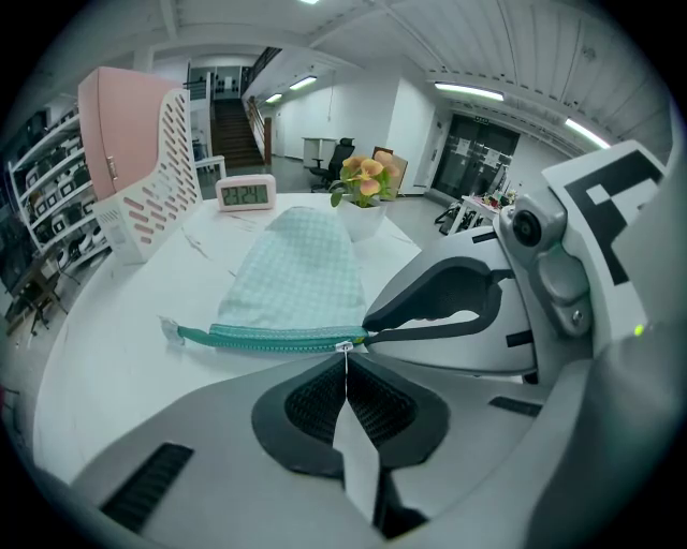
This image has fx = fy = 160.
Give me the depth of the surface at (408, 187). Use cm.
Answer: 347.3
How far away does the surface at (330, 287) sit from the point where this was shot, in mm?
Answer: 172
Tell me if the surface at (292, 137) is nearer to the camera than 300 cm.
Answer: no
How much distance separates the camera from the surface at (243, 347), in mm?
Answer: 119
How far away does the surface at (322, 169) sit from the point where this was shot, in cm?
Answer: 268.8
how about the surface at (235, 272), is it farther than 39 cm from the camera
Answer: no
